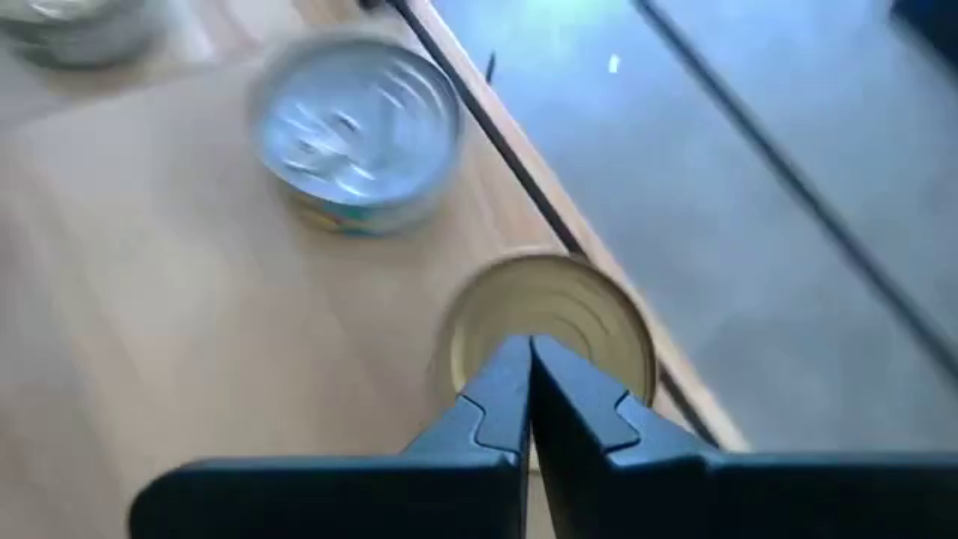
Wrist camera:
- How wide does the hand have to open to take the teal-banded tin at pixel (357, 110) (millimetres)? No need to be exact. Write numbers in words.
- eighty-six millimetres
